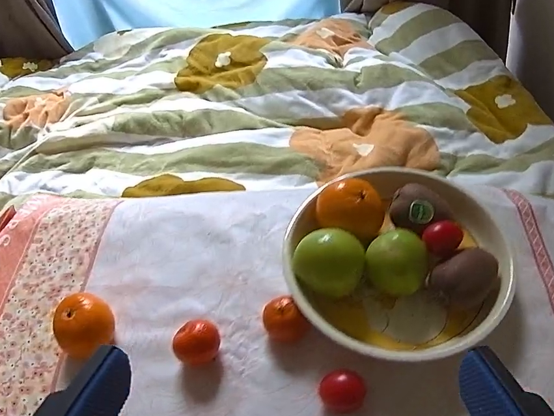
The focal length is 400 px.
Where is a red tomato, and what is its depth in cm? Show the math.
Location: (343, 390)
Endpoints: (318, 391), (366, 391)
Size in pixels = 366 − 318 = 48 px
Real size ≈ 3.3 cm
Distance from the camera = focal length × real size ÷ size in pixels = 400 × 3.3 ÷ 48 = 27.5 cm
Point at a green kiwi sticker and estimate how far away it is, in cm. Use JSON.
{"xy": [422, 211], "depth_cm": 33.1}
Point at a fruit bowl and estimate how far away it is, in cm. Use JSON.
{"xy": [412, 328], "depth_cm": 30.3}
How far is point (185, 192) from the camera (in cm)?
69.8
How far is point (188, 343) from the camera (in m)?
0.286
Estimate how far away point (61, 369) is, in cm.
30.5
